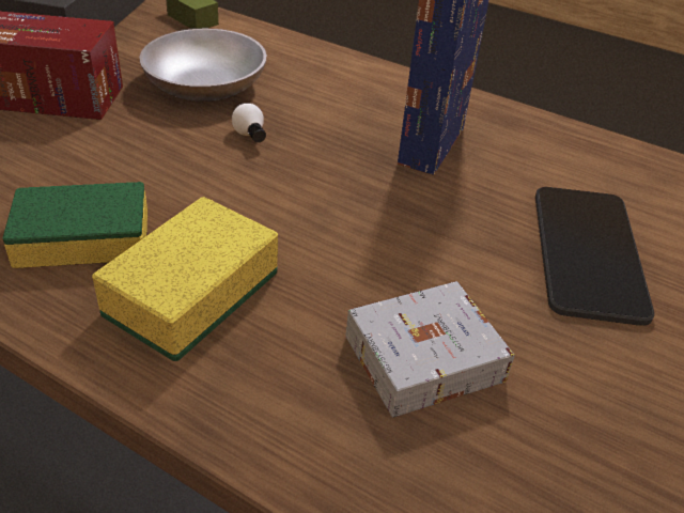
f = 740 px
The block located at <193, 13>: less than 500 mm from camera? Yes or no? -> No.
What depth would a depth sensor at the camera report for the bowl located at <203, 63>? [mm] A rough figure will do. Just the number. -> 799
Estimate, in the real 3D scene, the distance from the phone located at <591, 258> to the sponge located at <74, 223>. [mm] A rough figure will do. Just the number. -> 397
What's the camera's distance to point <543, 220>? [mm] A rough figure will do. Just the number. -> 621
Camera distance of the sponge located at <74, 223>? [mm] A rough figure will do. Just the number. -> 547
